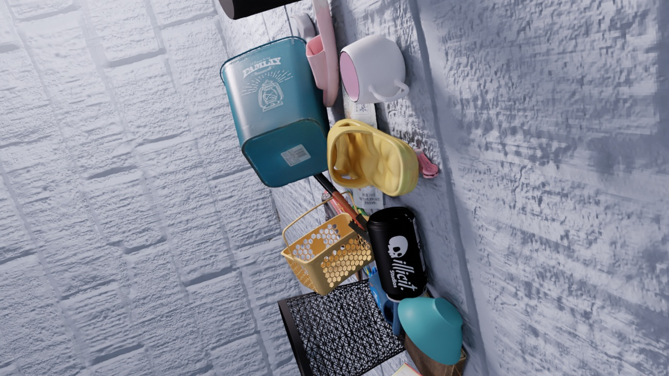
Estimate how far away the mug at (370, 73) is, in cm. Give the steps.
Edges: (339, 69), (405, 69)
True span ≈ 8.8 cm
Span in the image = 405 − 339 = 66 px
Focal length ≈ 480 px
Depth = focal length × true span ÷ span in the image = 480 × 8.8 ÷ 66 = 64.0 cm
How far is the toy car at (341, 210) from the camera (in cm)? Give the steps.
Edges: (322, 193), (361, 228)
True span ≈ 13.3 cm
Span in the image = √((361 − 322)² + (228 − 193)²) = 52 px
Depth = focal length × true span ÷ span in the image = 480 × 13.3 ÷ 52 = 122.8 cm
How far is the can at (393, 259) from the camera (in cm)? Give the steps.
Edges: (387, 207), (408, 298)
True span ≈ 15.5 cm
Span in the image = √((408 − 387)² + (298 − 207)²) = 93 px
Depth = focal length × true span ÷ span in the image = 480 × 15.5 ÷ 93 = 80.0 cm
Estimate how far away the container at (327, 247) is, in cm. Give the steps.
Edges: (302, 214), (346, 279)
True span ≈ 16.8 cm
Span in the image = √((346 − 302)² + (279 − 214)²) = 78 px
Depth = focal length × true span ÷ span in the image = 480 × 16.8 ÷ 78 = 103.4 cm
